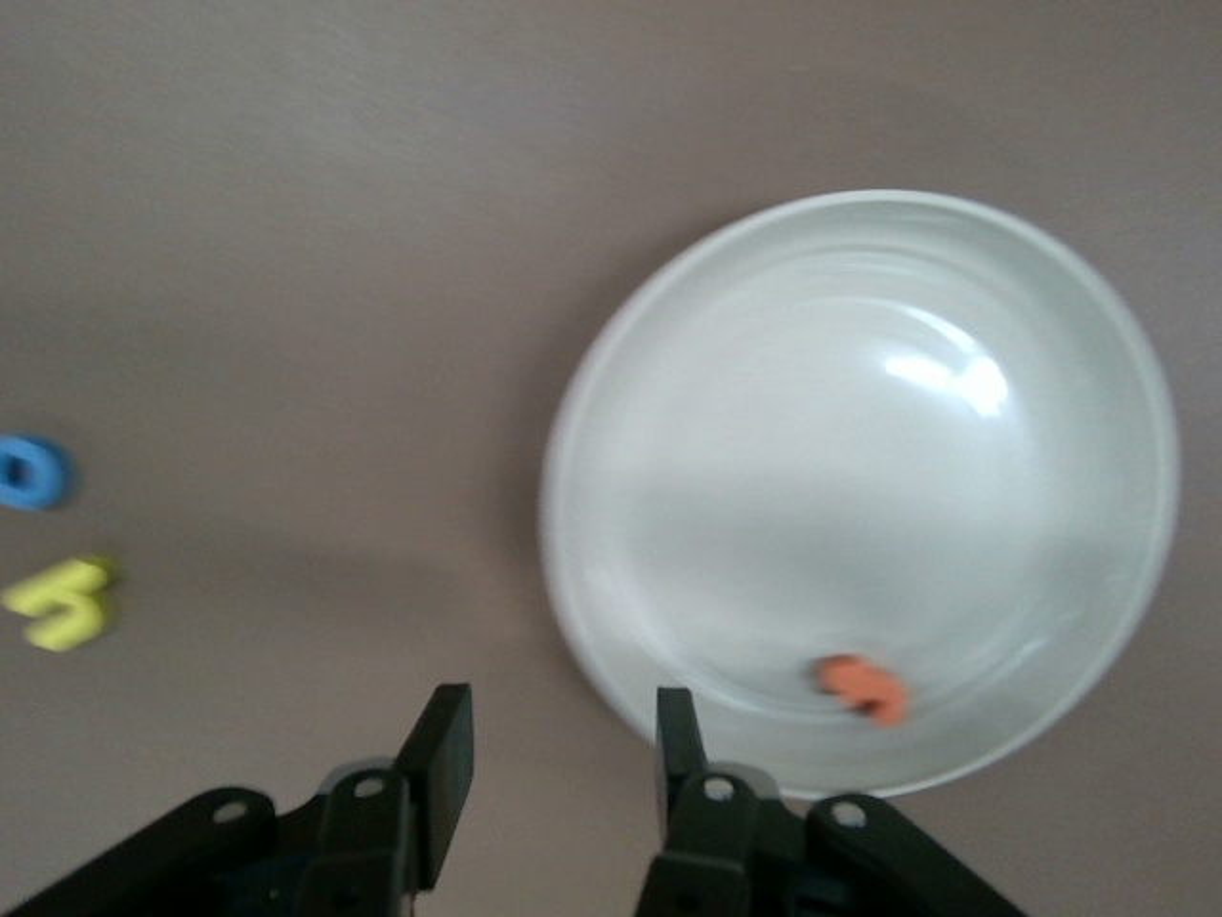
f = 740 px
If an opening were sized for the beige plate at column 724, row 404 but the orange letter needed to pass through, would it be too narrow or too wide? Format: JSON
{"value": "too wide"}
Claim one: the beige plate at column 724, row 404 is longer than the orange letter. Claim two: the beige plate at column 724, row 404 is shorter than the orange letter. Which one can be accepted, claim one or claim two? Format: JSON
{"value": "claim one"}
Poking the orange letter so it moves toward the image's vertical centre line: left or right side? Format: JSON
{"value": "right"}
